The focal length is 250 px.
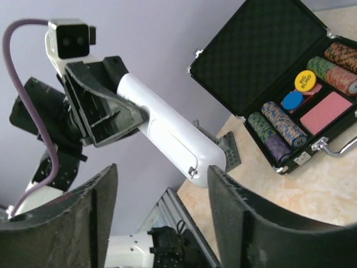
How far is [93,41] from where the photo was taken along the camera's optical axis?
315 mm

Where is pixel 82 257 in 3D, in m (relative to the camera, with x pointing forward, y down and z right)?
(0.082, 0.043, -0.033)

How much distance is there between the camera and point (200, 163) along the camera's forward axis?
200mm

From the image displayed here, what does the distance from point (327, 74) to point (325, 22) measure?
24.3 cm

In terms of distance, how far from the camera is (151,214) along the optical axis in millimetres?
882

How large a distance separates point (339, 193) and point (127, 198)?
62.7cm

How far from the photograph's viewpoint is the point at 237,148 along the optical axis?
2.337ft

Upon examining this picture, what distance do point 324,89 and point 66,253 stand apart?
2.030 feet

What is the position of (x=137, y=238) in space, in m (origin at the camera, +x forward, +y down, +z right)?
(0.538, 0.234, -0.091)

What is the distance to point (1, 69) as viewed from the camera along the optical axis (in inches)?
23.68

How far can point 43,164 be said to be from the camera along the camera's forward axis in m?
0.358

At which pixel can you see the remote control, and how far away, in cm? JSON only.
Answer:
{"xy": [172, 131], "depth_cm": 21.4}

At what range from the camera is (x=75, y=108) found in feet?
0.918

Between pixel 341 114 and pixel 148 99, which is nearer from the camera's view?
pixel 148 99

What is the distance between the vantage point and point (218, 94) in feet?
2.258

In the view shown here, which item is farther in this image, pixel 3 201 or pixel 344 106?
pixel 3 201

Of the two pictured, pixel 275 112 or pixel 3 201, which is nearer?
pixel 275 112

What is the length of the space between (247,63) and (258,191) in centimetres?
32.9
